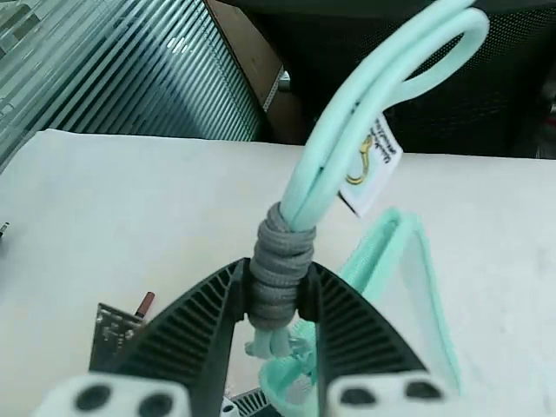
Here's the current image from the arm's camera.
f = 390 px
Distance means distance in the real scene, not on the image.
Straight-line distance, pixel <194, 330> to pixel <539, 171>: 43 cm.
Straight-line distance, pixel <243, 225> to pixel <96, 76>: 57 cm.
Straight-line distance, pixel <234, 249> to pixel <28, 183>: 35 cm.
